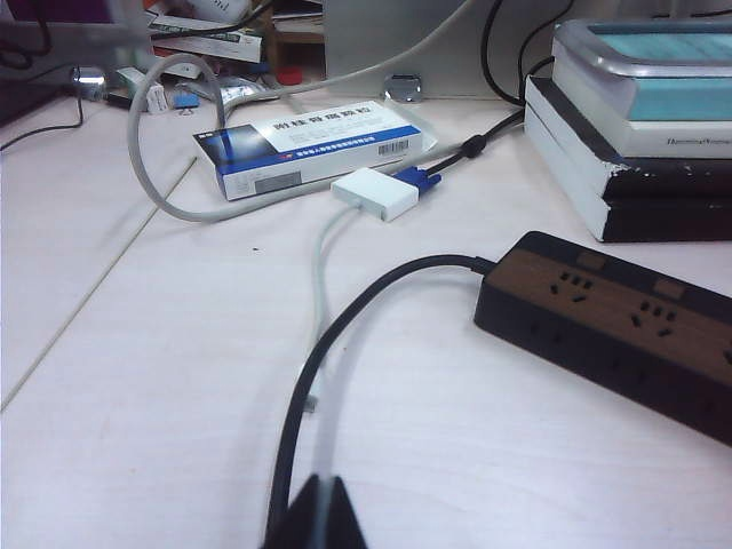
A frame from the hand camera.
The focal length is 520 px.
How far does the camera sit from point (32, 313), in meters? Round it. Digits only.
0.31
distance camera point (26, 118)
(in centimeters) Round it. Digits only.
56
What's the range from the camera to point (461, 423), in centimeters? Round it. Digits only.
25
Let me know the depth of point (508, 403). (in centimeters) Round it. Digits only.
26
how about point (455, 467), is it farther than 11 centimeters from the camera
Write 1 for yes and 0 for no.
1
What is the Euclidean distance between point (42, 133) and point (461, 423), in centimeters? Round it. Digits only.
52
